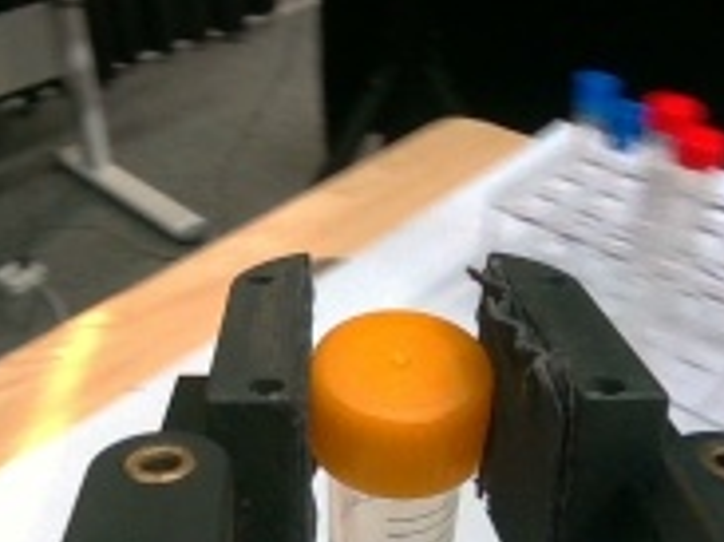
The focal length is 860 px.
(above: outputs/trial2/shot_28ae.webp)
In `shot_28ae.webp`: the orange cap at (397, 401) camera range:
0.091 metres.
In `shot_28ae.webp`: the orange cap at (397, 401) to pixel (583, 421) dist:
0.023 metres.
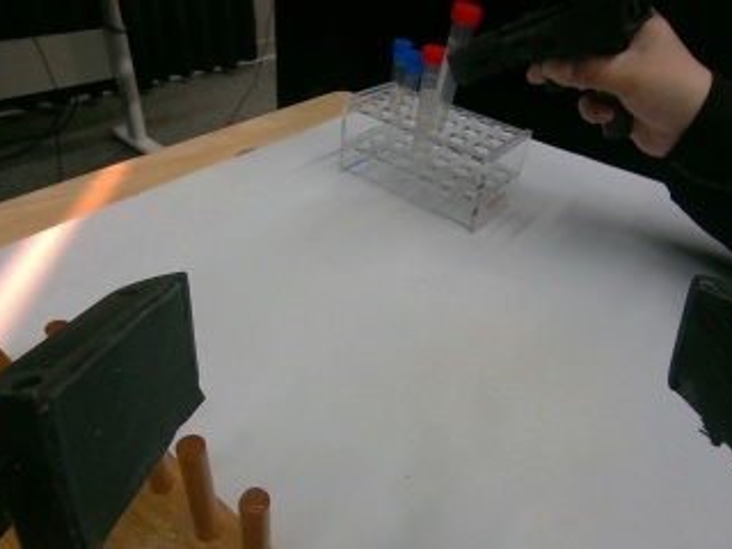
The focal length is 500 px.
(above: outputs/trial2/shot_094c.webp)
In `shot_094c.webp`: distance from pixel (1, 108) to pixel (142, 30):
0.629 metres.
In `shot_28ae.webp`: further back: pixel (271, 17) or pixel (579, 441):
Pixel (271, 17).
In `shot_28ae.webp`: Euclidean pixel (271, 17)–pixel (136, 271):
1.426 metres.
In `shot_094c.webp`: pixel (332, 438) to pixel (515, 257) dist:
0.225 metres.
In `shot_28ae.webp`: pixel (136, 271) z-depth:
1.619 metres.
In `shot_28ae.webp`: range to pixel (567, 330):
0.085 metres.
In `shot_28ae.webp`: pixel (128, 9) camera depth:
2.350 metres.
